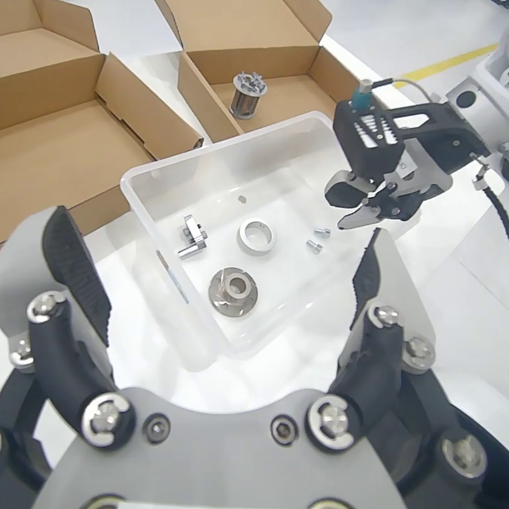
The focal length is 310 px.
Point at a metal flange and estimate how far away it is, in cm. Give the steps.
Location: (233, 291)
Opposite edges: (216, 273), (250, 311)
Size in the image = sqrt((250 - 216)^2 + (311 - 273)^2) = 51 px
Real size: about 5.8 cm
Distance = focal length * real size / size in the image = 310 * 5.8 / 51 = 35.3 cm
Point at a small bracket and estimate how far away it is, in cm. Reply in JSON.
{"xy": [192, 238], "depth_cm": 37.3}
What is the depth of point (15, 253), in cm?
9.0
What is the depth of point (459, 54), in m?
2.83
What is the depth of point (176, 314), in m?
0.33
